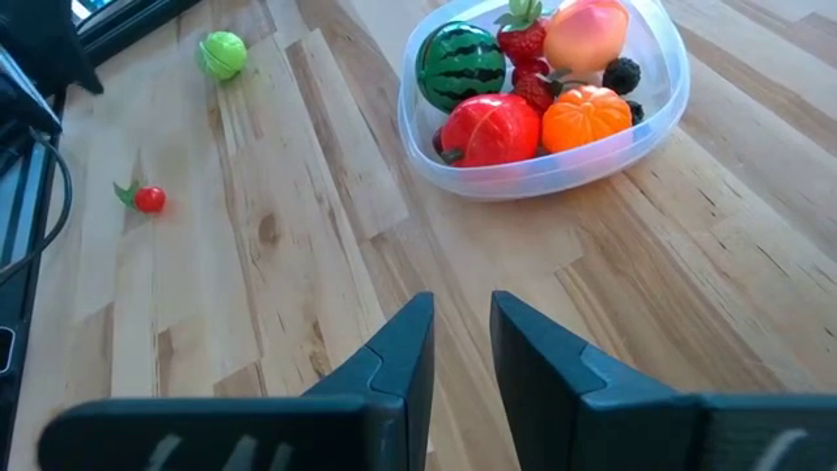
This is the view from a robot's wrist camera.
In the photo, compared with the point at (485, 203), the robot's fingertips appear lower.
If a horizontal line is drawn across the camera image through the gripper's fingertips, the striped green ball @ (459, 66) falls above it.
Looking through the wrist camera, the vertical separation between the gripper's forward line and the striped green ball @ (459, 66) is 6 centimetres up.
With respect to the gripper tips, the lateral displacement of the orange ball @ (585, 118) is 9 centimetres to the right.
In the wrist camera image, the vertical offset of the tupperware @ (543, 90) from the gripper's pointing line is 5 centimetres up.
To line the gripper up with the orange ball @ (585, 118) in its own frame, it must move 3 centimetres up.
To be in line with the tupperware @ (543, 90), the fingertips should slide 7 centimetres to the right.
